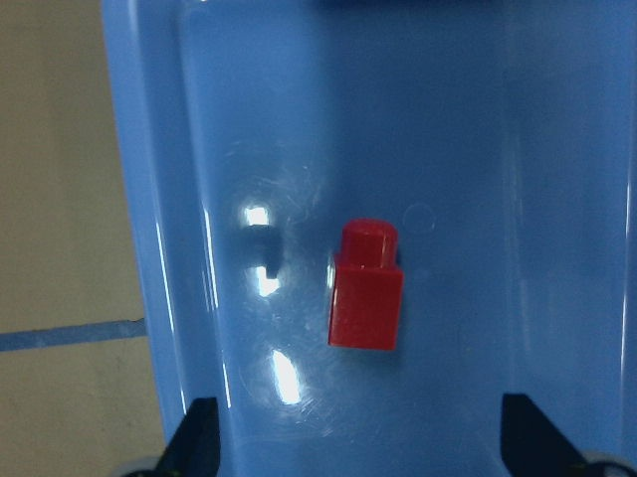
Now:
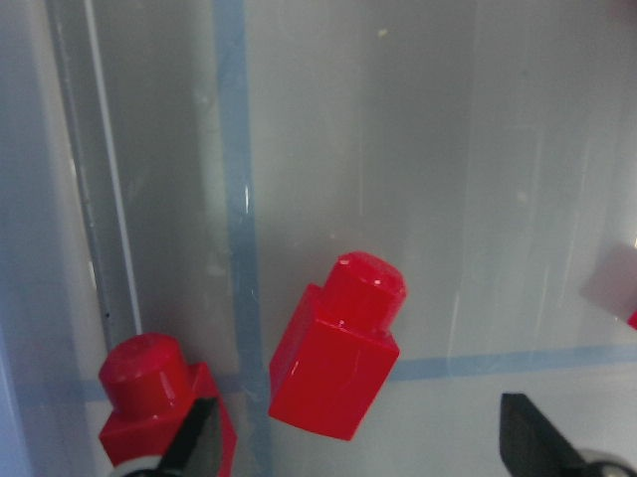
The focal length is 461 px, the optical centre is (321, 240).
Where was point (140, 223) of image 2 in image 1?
out of view
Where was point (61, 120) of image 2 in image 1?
out of view
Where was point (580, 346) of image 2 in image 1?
out of view
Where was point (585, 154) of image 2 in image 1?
out of view
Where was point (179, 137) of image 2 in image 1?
out of view
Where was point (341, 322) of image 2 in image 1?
moved
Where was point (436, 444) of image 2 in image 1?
out of view
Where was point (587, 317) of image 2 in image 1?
out of view
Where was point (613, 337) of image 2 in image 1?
out of view
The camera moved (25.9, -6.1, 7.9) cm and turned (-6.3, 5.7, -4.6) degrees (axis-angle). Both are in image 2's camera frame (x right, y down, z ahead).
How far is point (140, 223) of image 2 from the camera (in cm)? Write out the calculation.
Same point in image 1: out of view, so can't triangulate
Estimated depth ≈ 16.3 cm
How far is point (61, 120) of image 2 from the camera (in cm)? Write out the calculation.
Same point in image 1: out of view, so can't triangulate
Estimated depth ≈ 15.0 cm
